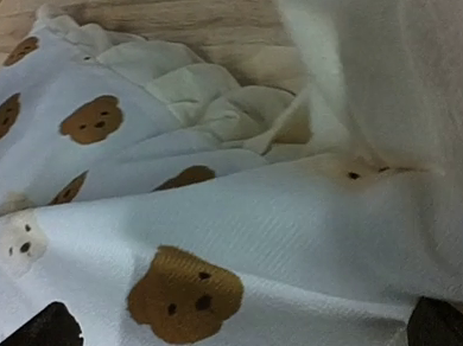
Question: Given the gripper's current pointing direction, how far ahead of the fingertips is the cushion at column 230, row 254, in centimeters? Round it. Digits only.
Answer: 2

